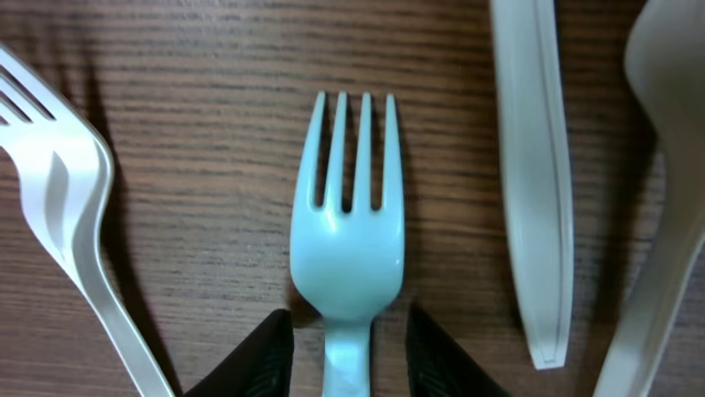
Tell me whether the hand should shift up or down, as the wrist camera sees it, to point at the white fork @ (x=346, y=255). -> up
How far does the white handle @ (x=346, y=371) sit from the gripper fingertips? Round it. -> 0.01 metres
